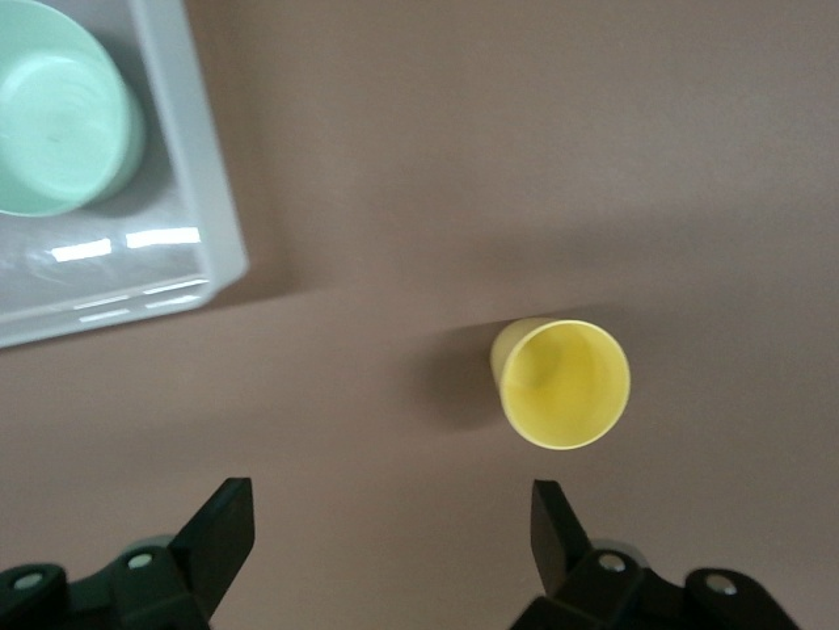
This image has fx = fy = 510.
> How wide should I open the fingers to get around the cup near column 560, row 381 (cm)?
8 centimetres
> In this picture, how far from the camera is the bowl near column 60, row 125 (cm)?
33 centimetres
> Compute the depth of the cup near column 560, row 381 in camera coordinates. (in cm)
36 centimetres
